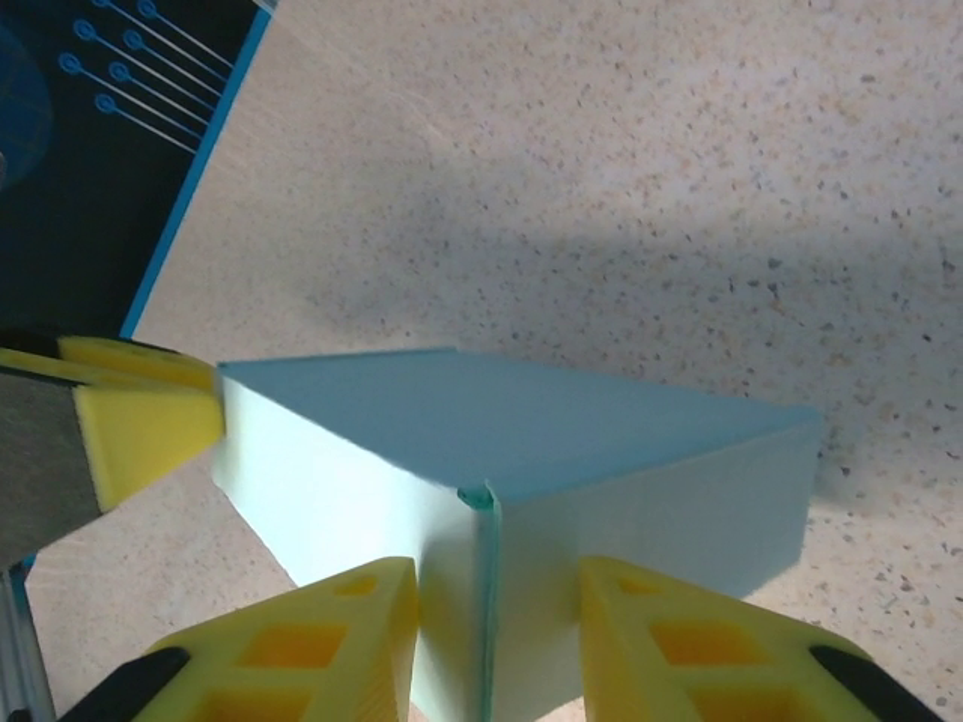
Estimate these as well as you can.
**What's the vertical misalignment between the gripper heading and the paper box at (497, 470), seen in the wrist cam (mm)? Answer in JSON. Count up as positive.**
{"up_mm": 14}

**What's the approach distance from the fingertips to the paper box (mm)? Answer in JSON.**
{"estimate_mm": 12}

